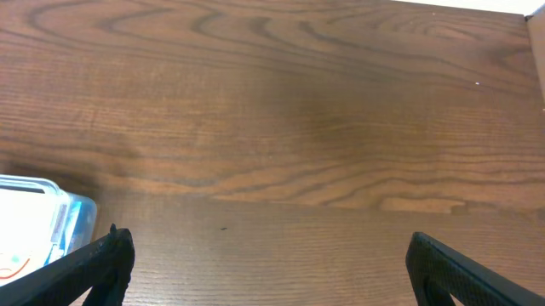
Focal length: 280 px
(1) what's the side-to-side gap from the fingers to the container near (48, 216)
I need it in inches.
Solution: It comes to 9.0 inches to the left.
(2) How far in the gripper's pointing direction does the container lie beyond the fingertips, in inches?
Solution: The container is 6.1 inches ahead.
